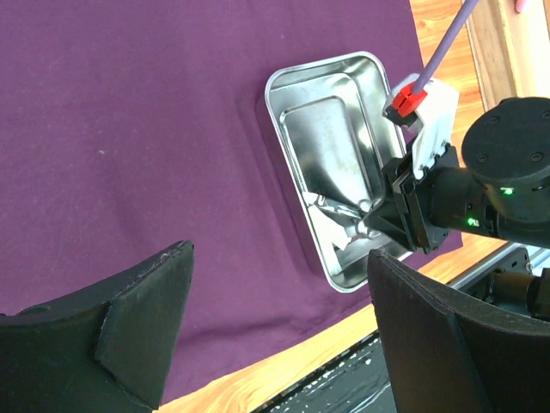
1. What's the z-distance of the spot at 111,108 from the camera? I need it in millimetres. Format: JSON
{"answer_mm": 297}
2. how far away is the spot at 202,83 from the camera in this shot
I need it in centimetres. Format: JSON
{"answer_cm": 33.3}
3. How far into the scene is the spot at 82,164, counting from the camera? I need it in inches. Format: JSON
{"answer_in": 11.3}
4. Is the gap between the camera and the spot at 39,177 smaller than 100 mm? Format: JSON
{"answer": false}
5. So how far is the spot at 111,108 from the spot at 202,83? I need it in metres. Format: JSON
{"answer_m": 0.089}
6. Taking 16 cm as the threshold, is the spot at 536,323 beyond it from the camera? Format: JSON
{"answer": false}
